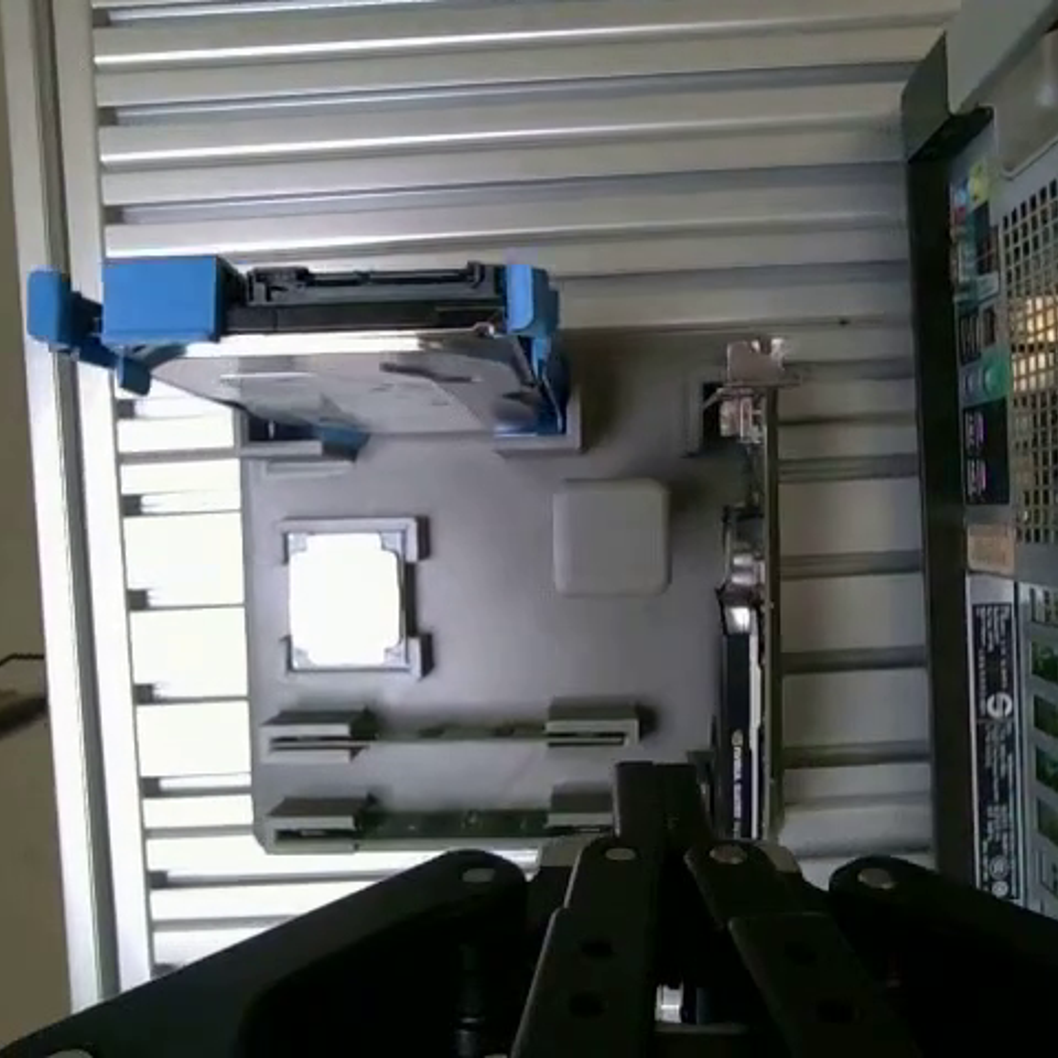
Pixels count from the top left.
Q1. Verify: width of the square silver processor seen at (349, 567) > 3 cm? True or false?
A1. True

